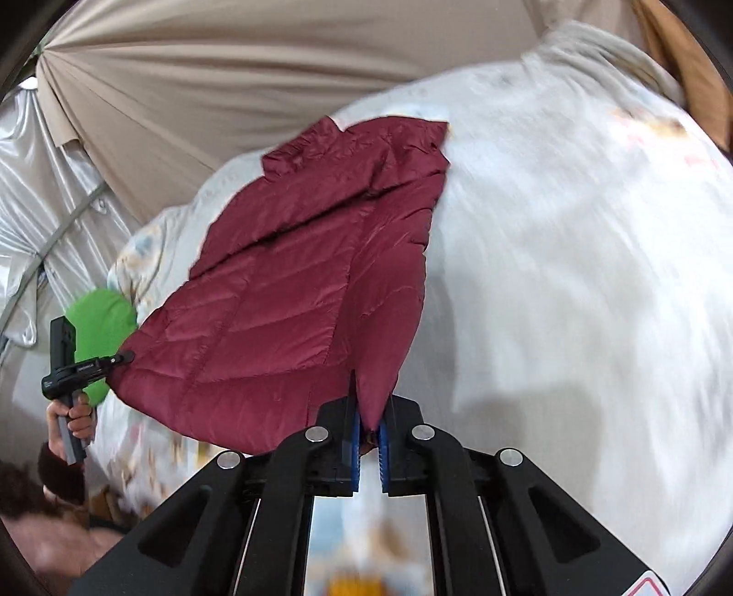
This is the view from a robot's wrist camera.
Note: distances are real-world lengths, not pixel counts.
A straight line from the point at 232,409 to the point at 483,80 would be 64.3 centimetres long.
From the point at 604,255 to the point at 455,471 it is 19.2 centimetres.
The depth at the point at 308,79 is 48.6 centimetres.
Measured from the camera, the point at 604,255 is 14.9 centimetres away.
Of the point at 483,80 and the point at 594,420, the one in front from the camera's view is the point at 594,420.
